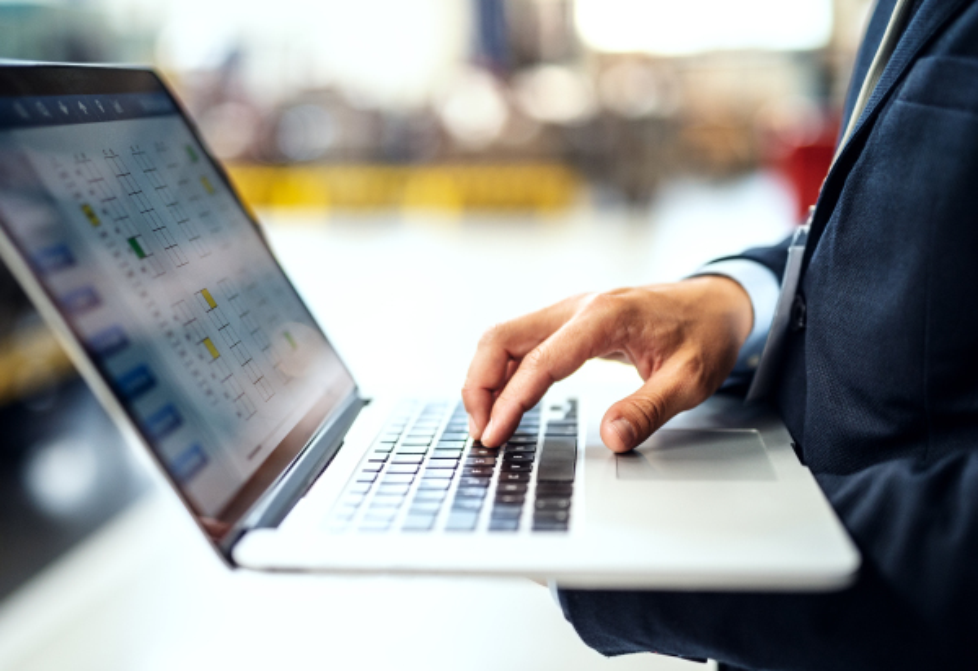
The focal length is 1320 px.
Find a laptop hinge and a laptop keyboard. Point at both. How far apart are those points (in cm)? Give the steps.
Laptop hinge: pixel (303, 469), depth ≈ 66.0 cm
Laptop keyboard: pixel (463, 476), depth ≈ 64.9 cm
Offset across the image ≈ 8.0 cm
Depth offset = 66.0 − 64.9 = 1.1 cm
Distance = √(offset across the image² + depth offset²) = √(8.0² + 1.1²) = 8.1 cm
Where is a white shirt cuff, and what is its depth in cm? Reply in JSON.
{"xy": [758, 302], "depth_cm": 76.3}
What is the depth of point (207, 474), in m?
0.602
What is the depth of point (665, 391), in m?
0.671
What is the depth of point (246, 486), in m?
0.625
